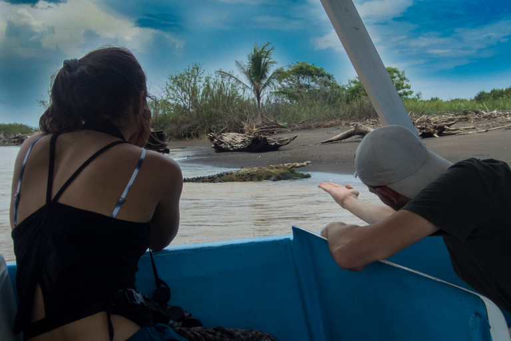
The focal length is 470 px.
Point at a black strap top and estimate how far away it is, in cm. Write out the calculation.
Pixel: (74, 258)
Edges: (26, 338), (144, 150)
Size in the image = √((144 - 26)² + (338 - 150)²) = 222 px
Physical size ≈ 52.3 cm
Depth = focal length × physical size / size in the image = 470 × 52.3 / 222 = 110.7 cm
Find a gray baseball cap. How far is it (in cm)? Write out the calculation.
Pixel: (397, 160)
Edges: (356, 150), (444, 172)
Size in the image = √((444 - 356)² + (172 - 150)²) = 91 px
Physical size ≈ 25.7 cm
Depth = focal length × physical size / size in the image = 470 × 25.7 / 91 = 132.7 cm
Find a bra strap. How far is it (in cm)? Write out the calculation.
Pixel: (20, 182)
Edges: (14, 225), (38, 137)
Size in the image = √((38 - 14)² + (225 - 137)²) = 91 px
Physical size ≈ 23.3 cm
Depth = focal length × physical size / size in the image = 470 × 23.3 / 91 = 120.3 cm
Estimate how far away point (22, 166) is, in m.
1.214
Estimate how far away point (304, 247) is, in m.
1.659
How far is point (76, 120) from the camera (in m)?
1.263
